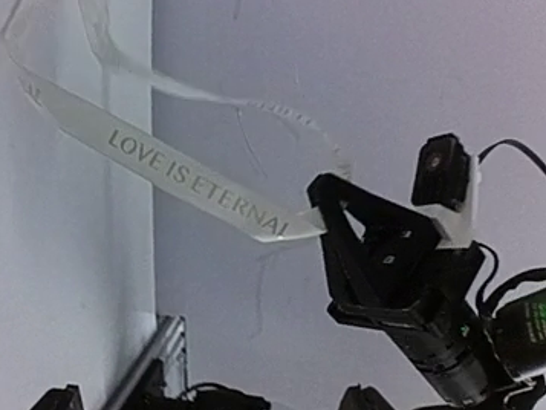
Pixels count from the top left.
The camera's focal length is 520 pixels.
1. What's the straight distance from the surface at (x=380, y=214) over to the surface at (x=9, y=118)?
In the real scene, the surface at (x=380, y=214) and the surface at (x=9, y=118) are separated by 25.5 cm, point to point.
2. does the surface at (x=444, y=57) exceed 100 cm in distance from the camera
Return a boolean.
False
3. Which of the surface at (x=465, y=378) or the surface at (x=61, y=74) is the shorter distance from the camera?
In the depth comparison of the surface at (x=465, y=378) and the surface at (x=61, y=74), the closer one is the surface at (x=465, y=378).
4. How far from the camera would you say the surface at (x=9, y=118) is?
The depth of the surface at (x=9, y=118) is 32.6 cm.
